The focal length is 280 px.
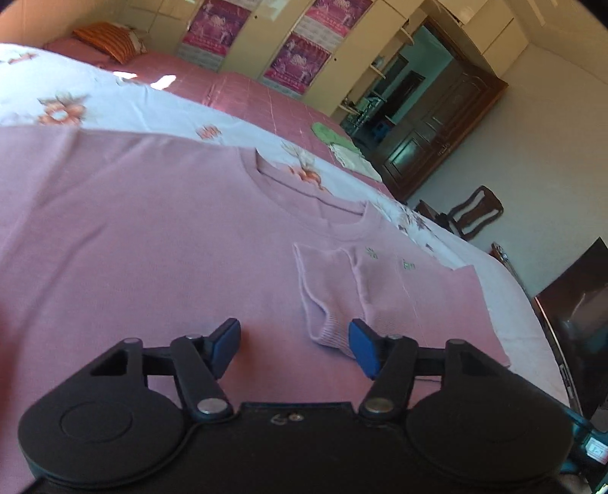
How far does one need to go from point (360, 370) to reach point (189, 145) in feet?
0.792

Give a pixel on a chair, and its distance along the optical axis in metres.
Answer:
(474, 212), 2.183 metres

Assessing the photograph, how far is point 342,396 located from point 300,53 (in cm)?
235.7

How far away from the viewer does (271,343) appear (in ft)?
0.540

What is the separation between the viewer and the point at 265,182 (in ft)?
0.895

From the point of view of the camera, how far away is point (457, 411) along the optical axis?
0.172 ft

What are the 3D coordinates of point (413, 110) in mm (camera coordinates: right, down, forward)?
(1389, -1782, 2879)

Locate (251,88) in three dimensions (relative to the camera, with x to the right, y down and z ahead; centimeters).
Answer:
(-25.4, -93.4, 134.5)

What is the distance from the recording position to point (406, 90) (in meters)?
4.862

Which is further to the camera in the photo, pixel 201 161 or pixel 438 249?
pixel 438 249

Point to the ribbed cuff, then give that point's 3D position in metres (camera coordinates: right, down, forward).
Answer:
(328, 334), at (0.020, 0.051, 0.184)

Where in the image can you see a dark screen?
(577, 304)

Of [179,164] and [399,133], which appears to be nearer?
[179,164]

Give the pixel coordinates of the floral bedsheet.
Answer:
(113, 110)

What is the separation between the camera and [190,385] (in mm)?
68

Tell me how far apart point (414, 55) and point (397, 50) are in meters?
3.523

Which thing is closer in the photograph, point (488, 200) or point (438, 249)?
point (438, 249)

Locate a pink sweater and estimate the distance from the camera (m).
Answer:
(151, 236), 0.159 m

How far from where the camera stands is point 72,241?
12.2cm

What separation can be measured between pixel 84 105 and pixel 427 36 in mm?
5671

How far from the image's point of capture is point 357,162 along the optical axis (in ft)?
4.303

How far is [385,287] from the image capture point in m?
0.261

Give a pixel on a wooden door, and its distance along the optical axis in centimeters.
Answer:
[429, 144], 265.9 centimeters
